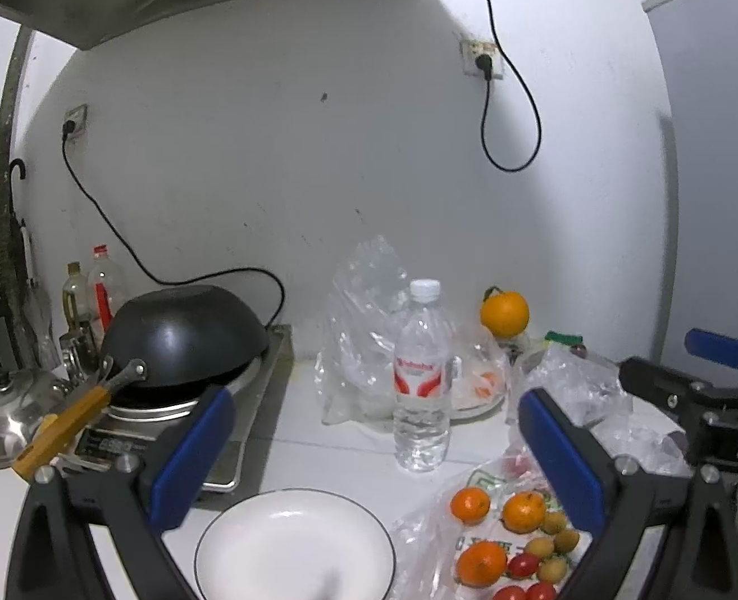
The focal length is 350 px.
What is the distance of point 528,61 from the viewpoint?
570 mm

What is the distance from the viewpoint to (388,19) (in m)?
0.549

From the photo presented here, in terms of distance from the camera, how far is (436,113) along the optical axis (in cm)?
60.6

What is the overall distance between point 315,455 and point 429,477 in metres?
0.151

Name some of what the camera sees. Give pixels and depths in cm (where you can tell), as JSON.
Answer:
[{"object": "wok", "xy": [186, 336], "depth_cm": 42.9}, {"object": "empty white plate", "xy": [295, 561], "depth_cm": 24.5}, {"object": "metal lid", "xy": [12, 420]}]

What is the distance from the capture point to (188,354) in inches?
16.50

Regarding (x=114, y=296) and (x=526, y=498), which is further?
(x=114, y=296)

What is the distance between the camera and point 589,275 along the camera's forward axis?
0.693 m

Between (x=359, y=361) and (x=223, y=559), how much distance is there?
0.293 metres

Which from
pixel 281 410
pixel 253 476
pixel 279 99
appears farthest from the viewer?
pixel 279 99

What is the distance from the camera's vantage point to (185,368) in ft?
1.342

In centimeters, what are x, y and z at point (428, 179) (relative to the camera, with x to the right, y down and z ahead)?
(11.7, -23.6, 63.9)

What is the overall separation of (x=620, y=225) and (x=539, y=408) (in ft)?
2.716

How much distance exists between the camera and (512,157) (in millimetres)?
629

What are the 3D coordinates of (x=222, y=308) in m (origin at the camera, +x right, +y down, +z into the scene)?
(-0.229, 0.015, 0.501)

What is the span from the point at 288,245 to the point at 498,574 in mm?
631

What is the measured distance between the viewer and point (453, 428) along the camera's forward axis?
45.8 cm

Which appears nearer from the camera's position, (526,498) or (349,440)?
(526,498)
